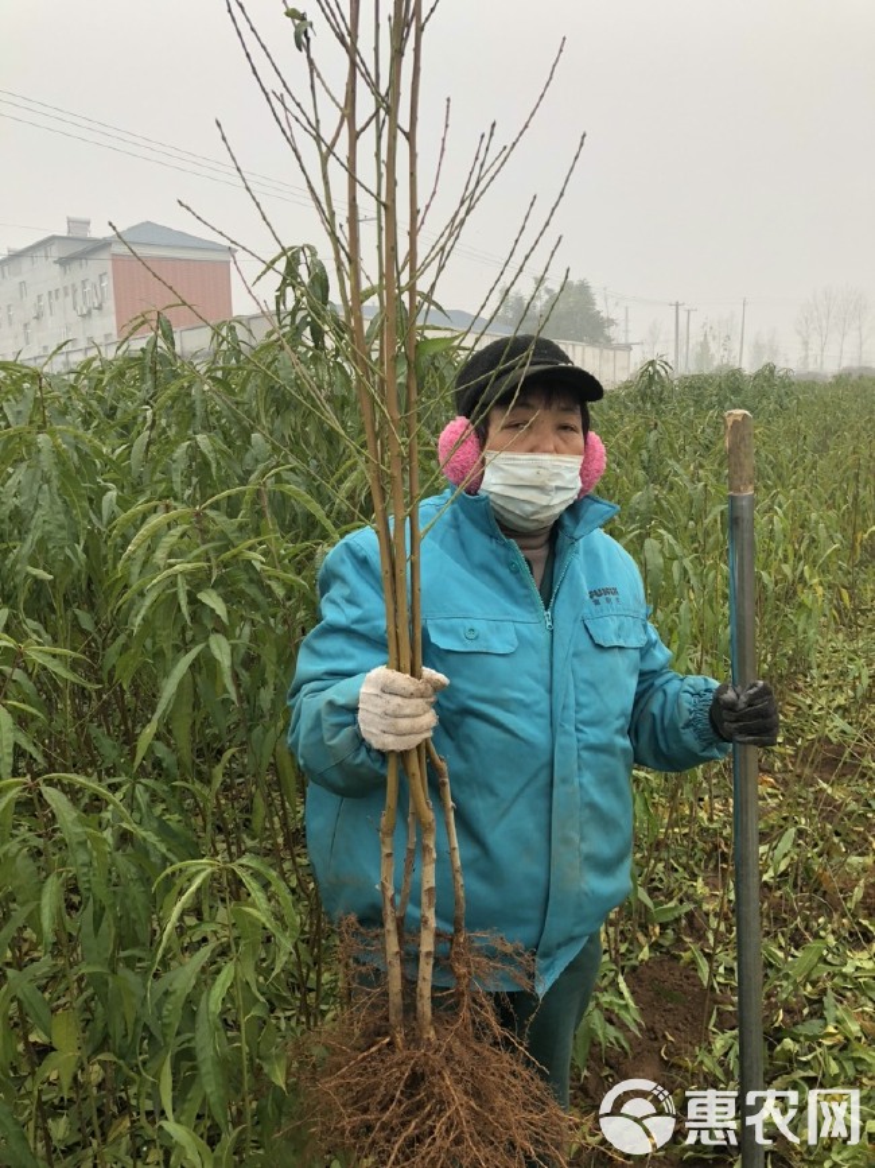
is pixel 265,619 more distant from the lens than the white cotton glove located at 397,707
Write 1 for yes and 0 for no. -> 1
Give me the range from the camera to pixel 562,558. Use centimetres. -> It's 233.5 centimetres away.
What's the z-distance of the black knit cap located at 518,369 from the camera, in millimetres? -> Roughly 2151 millimetres from the viewpoint.
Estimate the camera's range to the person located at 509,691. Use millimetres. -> Depth: 2197 millimetres.
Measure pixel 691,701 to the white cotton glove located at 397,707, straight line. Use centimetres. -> My estimate is 71.7 centimetres.
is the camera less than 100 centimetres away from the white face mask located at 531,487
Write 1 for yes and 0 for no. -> 0
